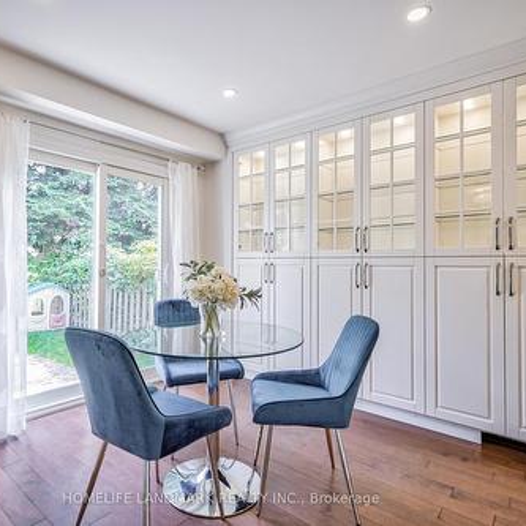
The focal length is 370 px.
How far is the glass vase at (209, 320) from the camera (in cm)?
209.2
